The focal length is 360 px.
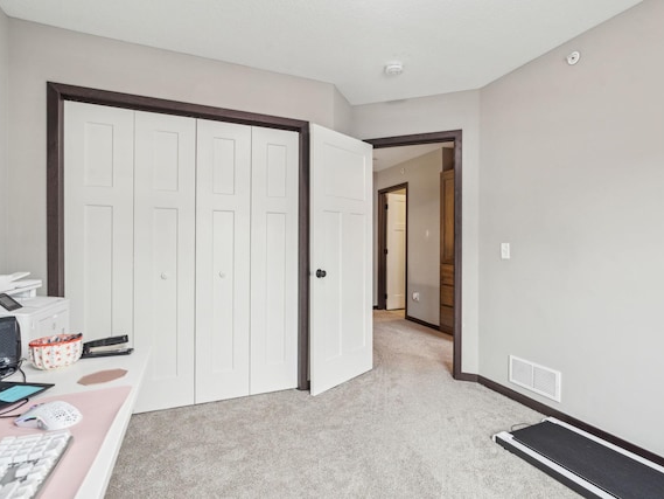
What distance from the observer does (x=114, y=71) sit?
233 cm

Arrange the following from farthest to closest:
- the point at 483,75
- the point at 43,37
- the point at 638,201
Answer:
1. the point at 483,75
2. the point at 43,37
3. the point at 638,201

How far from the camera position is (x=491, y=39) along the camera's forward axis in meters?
2.23

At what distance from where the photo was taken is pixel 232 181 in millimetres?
2640

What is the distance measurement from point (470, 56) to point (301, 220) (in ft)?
5.43

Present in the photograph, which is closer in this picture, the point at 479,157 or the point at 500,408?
the point at 500,408

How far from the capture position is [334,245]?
2876 mm

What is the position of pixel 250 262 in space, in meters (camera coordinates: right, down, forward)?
(-0.60, 0.10, 2.71)

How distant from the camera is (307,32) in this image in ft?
7.26

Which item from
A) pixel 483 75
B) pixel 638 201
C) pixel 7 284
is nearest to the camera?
pixel 7 284

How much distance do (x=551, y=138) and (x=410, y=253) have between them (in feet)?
10.7

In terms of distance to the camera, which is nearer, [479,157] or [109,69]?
[109,69]

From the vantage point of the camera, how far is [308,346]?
2.81 metres

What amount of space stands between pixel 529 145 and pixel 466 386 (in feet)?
6.22

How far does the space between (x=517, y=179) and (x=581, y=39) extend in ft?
2.97

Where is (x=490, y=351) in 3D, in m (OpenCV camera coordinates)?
(1.27, 0.81, 2.84)

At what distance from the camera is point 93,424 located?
895 millimetres

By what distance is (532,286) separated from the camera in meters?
2.49

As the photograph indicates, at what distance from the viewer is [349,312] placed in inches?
118

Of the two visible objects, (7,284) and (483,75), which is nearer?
(7,284)

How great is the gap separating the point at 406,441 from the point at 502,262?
4.91 ft

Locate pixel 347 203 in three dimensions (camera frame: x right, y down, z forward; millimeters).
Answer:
(129, -374, 2962)

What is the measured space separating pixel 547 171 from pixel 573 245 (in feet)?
1.76
